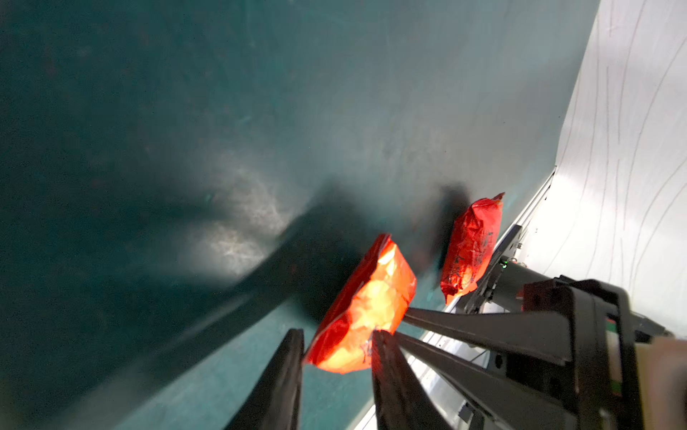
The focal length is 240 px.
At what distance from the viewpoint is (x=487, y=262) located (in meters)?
0.214

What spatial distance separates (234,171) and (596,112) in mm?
594

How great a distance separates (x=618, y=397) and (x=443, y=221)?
0.397ft

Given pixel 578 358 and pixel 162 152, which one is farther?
pixel 578 358

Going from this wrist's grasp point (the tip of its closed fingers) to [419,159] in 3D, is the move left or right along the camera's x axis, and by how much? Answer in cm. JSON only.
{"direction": "right", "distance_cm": 4.8}

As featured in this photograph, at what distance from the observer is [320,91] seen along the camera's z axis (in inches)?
3.45

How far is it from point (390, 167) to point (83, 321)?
12.4cm

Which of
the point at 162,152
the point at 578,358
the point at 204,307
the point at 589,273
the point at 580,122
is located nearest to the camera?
the point at 162,152

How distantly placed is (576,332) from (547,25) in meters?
0.245

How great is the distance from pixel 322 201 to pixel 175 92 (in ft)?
0.198

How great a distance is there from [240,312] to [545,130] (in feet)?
1.386

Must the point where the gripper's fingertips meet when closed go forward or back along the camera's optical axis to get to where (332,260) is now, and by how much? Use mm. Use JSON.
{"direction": "forward", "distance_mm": 25}

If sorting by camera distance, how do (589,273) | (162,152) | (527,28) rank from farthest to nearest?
1. (589,273)
2. (527,28)
3. (162,152)

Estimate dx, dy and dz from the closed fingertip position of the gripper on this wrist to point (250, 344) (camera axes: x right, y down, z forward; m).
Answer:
(-0.038, 0.003, 0.006)

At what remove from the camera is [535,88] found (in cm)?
25.0

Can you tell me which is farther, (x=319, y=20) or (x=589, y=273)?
(x=589, y=273)

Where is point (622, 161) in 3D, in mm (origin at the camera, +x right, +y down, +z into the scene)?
(485, -76, 412)

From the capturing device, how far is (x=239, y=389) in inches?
4.14

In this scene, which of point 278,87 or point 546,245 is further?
point 546,245

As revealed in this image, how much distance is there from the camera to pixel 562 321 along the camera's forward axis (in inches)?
5.19

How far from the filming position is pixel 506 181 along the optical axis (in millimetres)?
278

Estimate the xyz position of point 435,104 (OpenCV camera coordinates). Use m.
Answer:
(0.055, -0.056, 0.138)

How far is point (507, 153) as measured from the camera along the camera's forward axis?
249 millimetres

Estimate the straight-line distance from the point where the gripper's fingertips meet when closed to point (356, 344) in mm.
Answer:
13

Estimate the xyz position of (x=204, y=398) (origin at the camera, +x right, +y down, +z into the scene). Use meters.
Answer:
(-0.053, 0.070, 0.094)

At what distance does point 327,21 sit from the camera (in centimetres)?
8.2

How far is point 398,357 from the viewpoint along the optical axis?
0.077 metres
